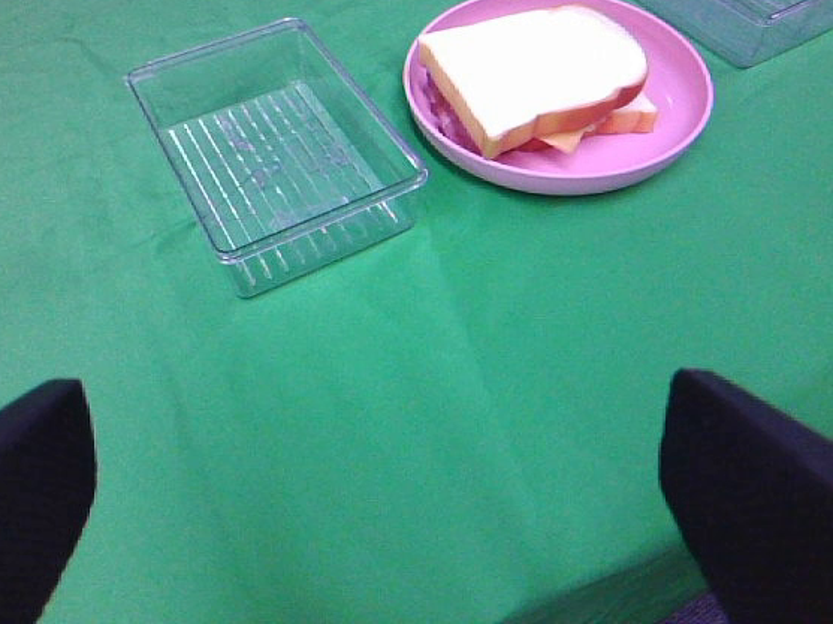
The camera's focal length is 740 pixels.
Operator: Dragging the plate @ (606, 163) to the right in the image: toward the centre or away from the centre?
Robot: away from the centre
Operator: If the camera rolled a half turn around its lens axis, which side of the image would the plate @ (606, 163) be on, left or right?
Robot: left
